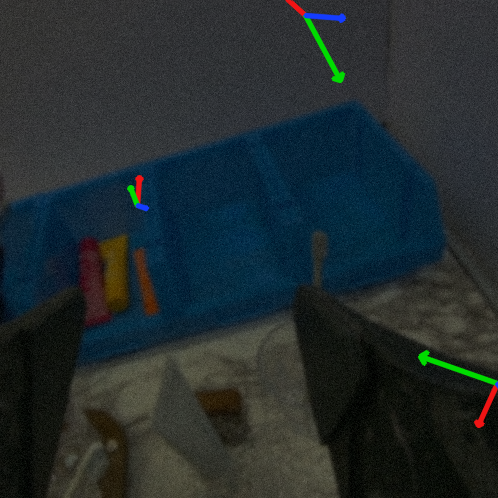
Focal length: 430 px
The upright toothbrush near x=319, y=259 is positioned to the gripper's right.
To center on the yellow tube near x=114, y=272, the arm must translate left.
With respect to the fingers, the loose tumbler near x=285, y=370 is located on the right.
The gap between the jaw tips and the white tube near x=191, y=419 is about 18.3 cm.
